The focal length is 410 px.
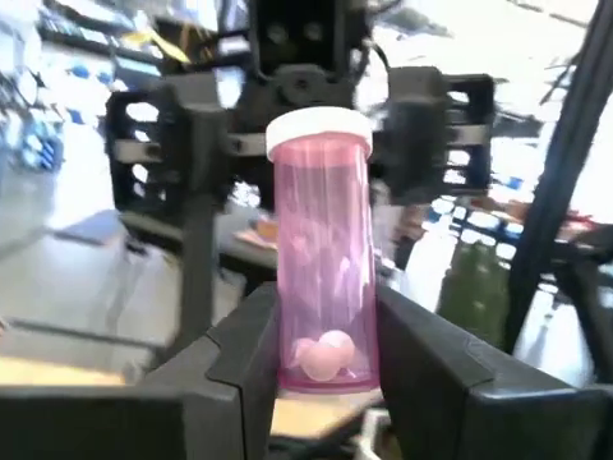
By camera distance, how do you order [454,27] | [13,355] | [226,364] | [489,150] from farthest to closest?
[454,27] → [13,355] → [489,150] → [226,364]

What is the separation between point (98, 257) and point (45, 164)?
87.28 inches

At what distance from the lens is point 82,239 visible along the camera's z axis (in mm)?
3561

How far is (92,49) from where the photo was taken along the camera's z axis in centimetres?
471.6

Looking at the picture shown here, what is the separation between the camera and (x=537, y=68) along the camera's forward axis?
4.211 meters

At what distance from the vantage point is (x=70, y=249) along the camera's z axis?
328.9 cm

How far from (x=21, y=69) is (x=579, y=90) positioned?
5.514 metres

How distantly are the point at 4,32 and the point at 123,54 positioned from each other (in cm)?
120.2

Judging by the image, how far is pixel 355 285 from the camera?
0.316 feet

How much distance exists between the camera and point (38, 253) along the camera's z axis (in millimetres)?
3035

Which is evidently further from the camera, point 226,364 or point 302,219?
point 302,219

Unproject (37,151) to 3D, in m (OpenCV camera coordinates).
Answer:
(-3.150, -0.920, 4.639)

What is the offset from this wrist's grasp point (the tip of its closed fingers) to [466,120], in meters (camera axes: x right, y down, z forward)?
(0.077, -0.075, 0.103)

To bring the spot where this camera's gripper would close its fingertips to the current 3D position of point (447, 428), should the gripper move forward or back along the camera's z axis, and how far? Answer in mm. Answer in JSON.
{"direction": "back", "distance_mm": 46}

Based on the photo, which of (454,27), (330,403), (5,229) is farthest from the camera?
(454,27)

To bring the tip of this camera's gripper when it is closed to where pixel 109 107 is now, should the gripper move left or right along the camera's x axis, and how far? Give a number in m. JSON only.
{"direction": "left", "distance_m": 0.093}

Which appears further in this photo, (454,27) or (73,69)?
(73,69)

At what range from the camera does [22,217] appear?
3.676 meters

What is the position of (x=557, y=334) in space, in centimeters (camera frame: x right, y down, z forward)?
(205.2, 85.6, 348.4)

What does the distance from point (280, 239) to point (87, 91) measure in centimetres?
565.4

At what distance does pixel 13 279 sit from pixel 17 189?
2.487 metres

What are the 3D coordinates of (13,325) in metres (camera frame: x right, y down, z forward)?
(-1.571, 0.511, 2.102)

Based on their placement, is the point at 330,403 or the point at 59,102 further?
the point at 59,102

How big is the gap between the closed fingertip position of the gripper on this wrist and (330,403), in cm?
59.7

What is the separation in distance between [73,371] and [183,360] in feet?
2.194

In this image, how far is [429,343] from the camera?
0.236 feet

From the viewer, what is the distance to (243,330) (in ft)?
0.253
